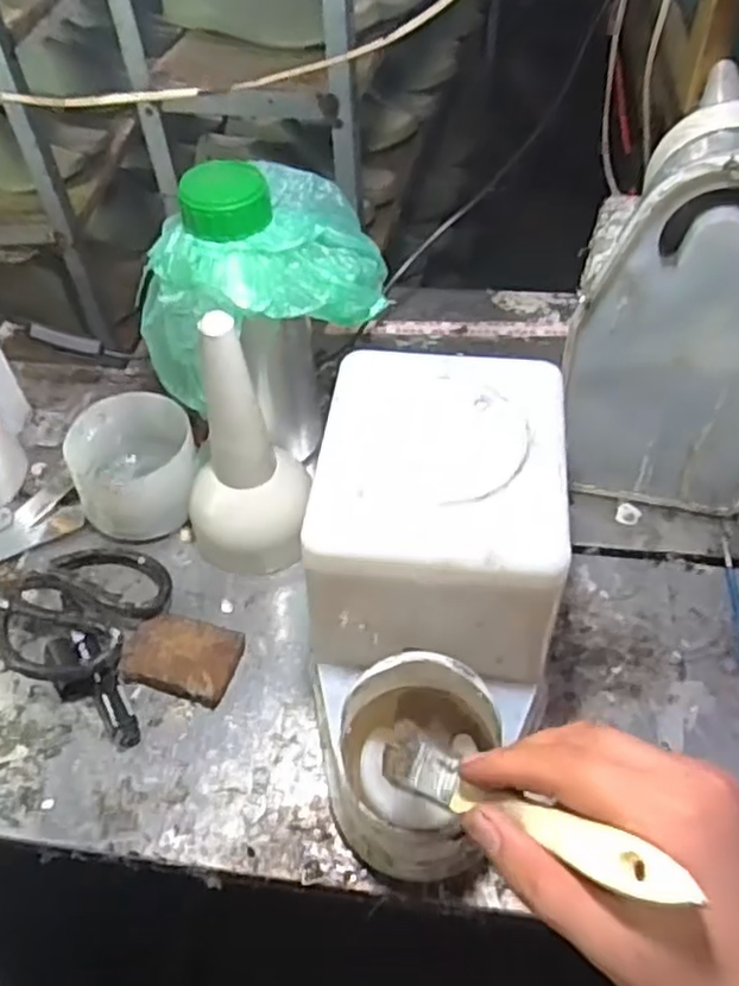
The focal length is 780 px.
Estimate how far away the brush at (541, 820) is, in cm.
30.7
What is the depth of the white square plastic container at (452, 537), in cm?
44.2
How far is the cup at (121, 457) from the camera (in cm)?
57.5
